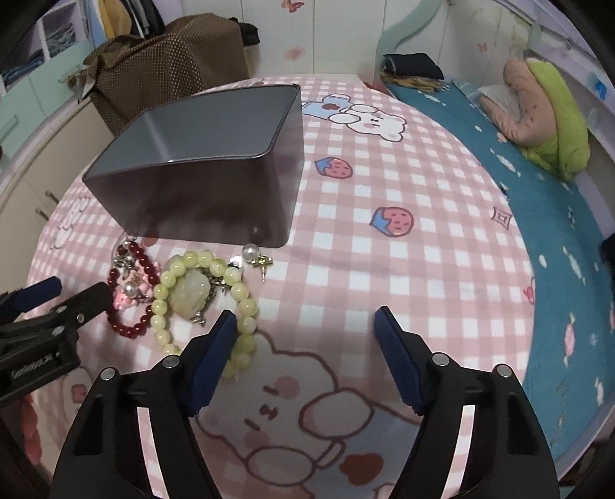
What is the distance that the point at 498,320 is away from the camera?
11.2 cm

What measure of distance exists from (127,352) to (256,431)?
9.6 cm

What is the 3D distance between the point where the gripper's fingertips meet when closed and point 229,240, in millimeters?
69

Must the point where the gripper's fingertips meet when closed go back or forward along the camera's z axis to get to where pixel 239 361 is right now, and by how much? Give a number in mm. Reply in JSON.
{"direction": "back", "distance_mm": 21}

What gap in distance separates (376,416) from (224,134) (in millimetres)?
227

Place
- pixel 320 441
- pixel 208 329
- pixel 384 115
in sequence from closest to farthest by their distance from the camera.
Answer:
pixel 320 441 → pixel 208 329 → pixel 384 115

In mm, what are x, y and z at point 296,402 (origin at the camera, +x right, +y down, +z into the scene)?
(-3, 73, 102)

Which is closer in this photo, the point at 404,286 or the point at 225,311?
the point at 225,311

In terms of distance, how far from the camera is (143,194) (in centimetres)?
11.3

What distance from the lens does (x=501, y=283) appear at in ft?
0.409

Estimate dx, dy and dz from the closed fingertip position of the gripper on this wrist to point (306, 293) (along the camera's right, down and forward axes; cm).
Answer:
(0.1, -1.5, 0.3)

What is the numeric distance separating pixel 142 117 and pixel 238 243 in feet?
0.509

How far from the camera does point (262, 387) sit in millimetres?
106

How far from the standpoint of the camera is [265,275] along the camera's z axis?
0.139 m

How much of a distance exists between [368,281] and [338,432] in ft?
0.282

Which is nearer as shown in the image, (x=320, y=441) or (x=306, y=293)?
(x=320, y=441)

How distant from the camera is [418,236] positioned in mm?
148

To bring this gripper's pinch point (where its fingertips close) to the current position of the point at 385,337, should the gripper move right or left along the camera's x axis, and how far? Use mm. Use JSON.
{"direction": "right", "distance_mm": 36}

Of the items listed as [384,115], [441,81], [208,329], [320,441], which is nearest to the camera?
[320,441]

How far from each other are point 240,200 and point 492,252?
178 millimetres

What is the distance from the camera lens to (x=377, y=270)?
0.449 ft

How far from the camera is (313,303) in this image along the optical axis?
5.07 inches

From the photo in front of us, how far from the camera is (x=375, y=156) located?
0.630 ft

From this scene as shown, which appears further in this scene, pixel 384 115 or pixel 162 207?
pixel 384 115

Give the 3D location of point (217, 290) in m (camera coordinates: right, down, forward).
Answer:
(-0.051, 0.021, 0.134)

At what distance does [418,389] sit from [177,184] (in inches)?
5.36

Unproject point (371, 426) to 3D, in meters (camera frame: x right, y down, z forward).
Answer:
(0.034, 0.086, 0.093)
